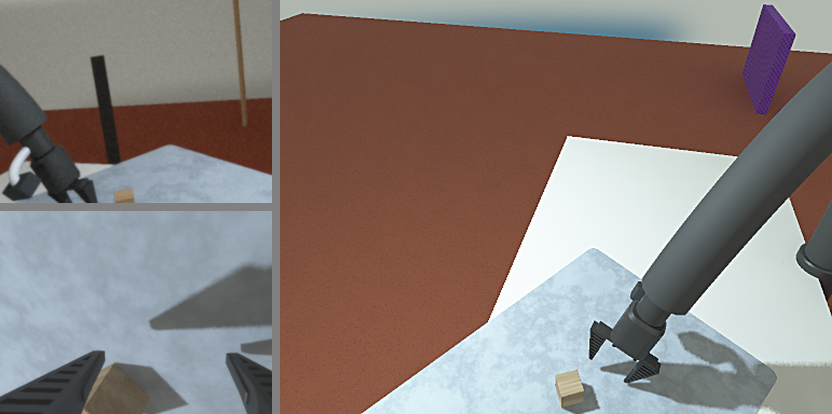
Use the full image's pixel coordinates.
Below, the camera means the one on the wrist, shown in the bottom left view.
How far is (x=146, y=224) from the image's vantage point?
94 millimetres

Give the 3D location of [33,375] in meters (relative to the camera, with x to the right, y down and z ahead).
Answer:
(-0.079, 0.050, 0.200)

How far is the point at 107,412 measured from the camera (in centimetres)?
13.3

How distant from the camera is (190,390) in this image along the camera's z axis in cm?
13.8

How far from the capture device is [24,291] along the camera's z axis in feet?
0.482

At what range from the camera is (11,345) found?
18.8 centimetres

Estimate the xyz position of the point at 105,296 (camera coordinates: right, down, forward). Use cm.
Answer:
(-1.5, -0.8, 12.4)

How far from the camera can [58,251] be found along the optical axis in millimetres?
120

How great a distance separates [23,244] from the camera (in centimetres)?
12.7

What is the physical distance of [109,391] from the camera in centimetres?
14.0
